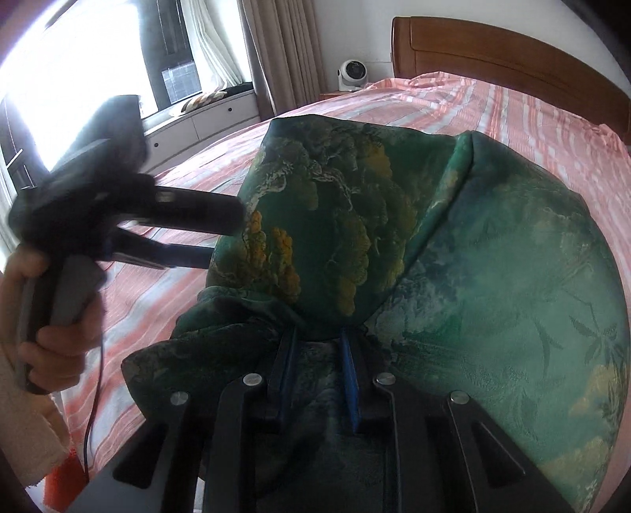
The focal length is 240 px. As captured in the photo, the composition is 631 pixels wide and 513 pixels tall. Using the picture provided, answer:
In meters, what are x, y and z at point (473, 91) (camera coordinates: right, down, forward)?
(0.853, -0.956, 0.838)

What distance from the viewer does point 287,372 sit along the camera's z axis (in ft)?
0.262

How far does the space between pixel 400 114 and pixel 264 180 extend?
24.33 inches

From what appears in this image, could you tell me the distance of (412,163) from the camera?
0.115 m

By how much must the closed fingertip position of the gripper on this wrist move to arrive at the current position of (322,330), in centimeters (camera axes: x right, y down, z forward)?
(0.3, -0.8, -1.4)

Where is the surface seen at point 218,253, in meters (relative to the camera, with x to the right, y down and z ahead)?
(-0.049, -0.009, 0.120)

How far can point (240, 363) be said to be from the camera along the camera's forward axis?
0.099 metres

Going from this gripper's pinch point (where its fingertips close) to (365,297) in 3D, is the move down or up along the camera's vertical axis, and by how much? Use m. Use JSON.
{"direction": "up", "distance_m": 0.024}

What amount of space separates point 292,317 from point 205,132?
2.124m

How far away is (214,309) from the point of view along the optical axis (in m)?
0.109

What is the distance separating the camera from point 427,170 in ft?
0.370

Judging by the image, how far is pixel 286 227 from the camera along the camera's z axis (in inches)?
4.52

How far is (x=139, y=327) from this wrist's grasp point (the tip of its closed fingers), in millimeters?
144

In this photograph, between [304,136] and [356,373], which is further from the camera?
[304,136]

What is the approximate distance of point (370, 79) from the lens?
1691mm

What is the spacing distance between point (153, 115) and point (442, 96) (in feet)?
8.557

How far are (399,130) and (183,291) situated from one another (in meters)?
0.194

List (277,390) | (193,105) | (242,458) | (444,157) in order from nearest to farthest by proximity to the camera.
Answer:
(242,458)
(277,390)
(444,157)
(193,105)

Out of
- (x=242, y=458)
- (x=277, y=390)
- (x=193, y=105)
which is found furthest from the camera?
(x=193, y=105)

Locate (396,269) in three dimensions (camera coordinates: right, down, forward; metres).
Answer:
(0.038, 0.000, 0.111)

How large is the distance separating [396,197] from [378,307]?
2.16 inches

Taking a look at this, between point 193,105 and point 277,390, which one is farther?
point 193,105

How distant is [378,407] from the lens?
2.54 inches

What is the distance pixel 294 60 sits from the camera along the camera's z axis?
5.566 ft

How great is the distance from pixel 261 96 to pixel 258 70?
10.92 inches

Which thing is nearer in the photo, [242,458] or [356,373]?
[242,458]

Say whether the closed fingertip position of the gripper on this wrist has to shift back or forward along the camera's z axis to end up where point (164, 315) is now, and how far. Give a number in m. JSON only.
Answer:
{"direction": "forward", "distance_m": 0.036}
